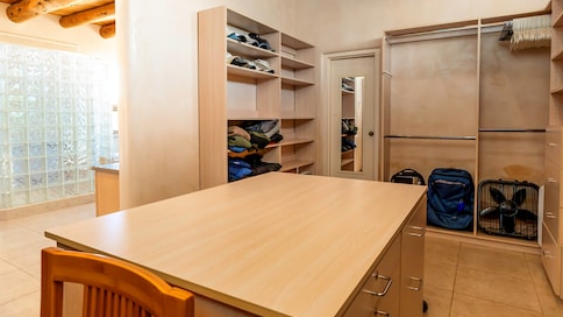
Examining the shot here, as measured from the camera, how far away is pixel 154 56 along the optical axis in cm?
243

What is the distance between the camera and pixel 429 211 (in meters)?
3.51

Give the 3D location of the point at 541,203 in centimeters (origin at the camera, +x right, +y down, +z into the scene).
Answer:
(212, 36, 287)

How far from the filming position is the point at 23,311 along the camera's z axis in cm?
207

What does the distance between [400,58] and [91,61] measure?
4.17 meters

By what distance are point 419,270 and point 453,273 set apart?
1376 millimetres

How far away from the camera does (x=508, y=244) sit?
3.14 m

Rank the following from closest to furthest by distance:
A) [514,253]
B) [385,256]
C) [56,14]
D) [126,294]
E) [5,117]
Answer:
1. [126,294]
2. [385,256]
3. [514,253]
4. [5,117]
5. [56,14]

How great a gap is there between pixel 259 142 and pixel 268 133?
0.29 metres

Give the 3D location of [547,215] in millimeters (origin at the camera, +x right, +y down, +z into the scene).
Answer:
(1946, 406, 2587)

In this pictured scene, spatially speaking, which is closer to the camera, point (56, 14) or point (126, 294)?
point (126, 294)

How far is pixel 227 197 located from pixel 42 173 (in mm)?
3878

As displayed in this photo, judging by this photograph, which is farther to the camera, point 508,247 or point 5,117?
point 5,117

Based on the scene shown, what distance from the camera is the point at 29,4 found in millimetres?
3898

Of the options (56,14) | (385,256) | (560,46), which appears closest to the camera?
(385,256)

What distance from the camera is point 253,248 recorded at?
95 centimetres

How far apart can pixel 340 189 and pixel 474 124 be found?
2.51 m

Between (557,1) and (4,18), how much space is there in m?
5.92

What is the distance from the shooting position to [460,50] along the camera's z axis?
11.5 ft

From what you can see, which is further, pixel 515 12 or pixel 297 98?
pixel 297 98

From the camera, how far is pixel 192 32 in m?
2.74

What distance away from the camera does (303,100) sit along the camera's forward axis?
426cm

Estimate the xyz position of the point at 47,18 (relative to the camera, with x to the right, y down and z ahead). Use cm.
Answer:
(-332, -199, 460)
